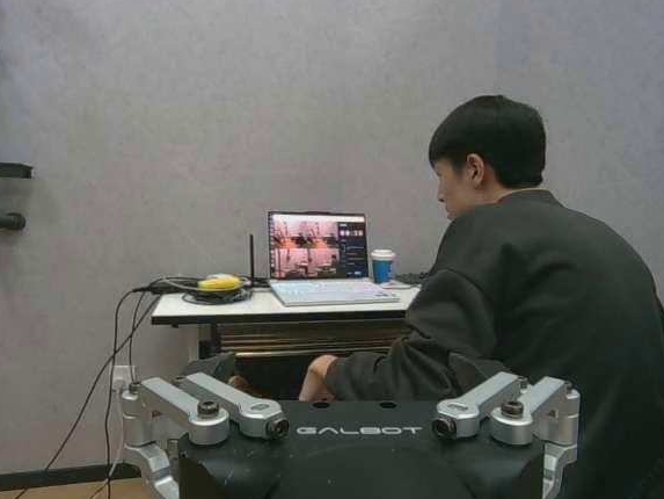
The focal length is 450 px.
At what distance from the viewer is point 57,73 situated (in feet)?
4.772

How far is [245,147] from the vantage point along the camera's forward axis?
5.327ft

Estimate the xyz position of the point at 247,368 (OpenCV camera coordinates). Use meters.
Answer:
(-0.230, 0.322, 1.219)

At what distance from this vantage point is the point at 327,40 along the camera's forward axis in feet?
5.440

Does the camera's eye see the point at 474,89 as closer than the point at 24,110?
No

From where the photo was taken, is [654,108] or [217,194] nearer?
[654,108]

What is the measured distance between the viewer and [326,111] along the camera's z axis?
66.27 inches

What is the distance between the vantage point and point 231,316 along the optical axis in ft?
3.785

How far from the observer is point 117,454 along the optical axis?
156.3 cm

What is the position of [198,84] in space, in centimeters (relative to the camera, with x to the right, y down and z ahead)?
(-46.2, -57.3, 156.5)

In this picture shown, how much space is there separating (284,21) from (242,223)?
2.403ft

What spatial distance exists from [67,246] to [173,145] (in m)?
0.495

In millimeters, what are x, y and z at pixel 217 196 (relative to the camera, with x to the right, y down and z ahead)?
(-411, -189, 1617)

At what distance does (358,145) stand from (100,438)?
1431mm

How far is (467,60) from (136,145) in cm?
128.8

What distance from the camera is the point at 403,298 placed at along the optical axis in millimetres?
1407

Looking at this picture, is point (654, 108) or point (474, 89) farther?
point (474, 89)

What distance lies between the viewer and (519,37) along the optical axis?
66.56 inches

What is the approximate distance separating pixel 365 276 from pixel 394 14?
3.250ft

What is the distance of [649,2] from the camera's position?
119.7cm

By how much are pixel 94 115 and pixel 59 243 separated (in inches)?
17.50
